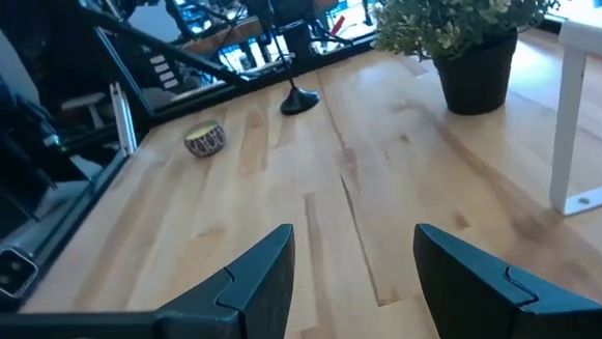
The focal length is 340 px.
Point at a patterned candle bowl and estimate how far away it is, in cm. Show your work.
Location: (205, 135)
Endpoints: (187, 147), (222, 130)
Apparent size = √((222 - 187)² + (147 - 130)²) = 39 px
True size ≈ 5.8 cm
Depth = focal length × true size / apparent size = 340 × 5.8 / 39 = 50.6 cm
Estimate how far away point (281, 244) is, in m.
0.089
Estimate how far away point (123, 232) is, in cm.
41.3
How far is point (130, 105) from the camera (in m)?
0.683
